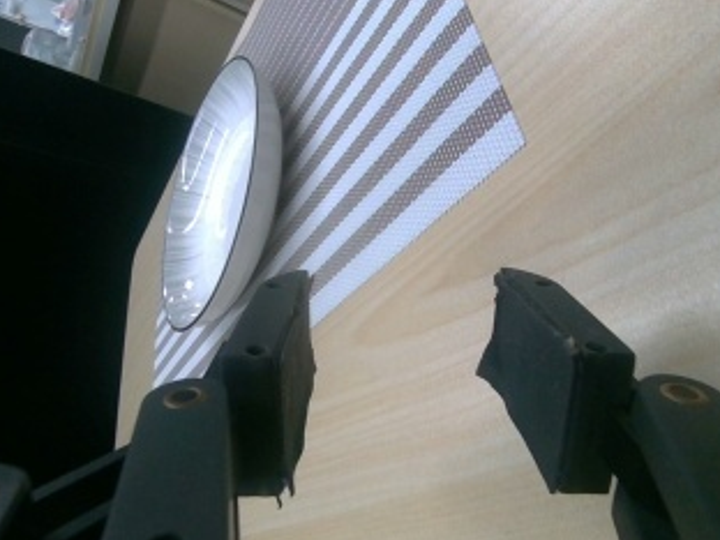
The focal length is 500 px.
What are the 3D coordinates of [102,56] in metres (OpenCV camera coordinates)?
(-0.859, -0.713, 1.661)

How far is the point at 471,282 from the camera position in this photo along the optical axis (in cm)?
16.3

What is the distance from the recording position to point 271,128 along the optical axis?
27.3cm

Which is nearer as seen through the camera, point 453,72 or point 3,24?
point 453,72

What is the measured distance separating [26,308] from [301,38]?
1.302m

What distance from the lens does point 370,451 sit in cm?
19.2

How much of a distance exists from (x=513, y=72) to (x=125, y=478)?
0.158 metres

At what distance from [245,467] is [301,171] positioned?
0.227m

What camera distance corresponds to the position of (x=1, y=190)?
133.5 centimetres

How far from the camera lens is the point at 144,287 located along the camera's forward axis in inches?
24.52

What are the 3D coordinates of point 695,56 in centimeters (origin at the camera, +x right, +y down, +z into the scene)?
(7.8, -5.0, 11.6)

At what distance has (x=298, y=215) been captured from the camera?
280 millimetres

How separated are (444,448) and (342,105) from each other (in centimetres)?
17.6

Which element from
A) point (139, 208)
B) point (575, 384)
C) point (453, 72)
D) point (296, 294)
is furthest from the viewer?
point (139, 208)

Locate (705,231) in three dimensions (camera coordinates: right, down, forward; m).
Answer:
(0.075, -0.008, 0.108)

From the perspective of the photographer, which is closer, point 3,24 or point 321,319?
point 321,319

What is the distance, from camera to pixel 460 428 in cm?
15.7

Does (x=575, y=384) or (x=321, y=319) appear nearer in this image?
(x=575, y=384)

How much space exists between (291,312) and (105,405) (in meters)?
1.448

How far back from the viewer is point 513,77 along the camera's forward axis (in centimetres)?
16.2

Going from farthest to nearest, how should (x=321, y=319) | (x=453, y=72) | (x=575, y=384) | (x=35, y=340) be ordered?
(x=35, y=340) → (x=321, y=319) → (x=453, y=72) → (x=575, y=384)

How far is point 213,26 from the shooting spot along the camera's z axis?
1716mm

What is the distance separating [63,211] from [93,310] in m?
0.296
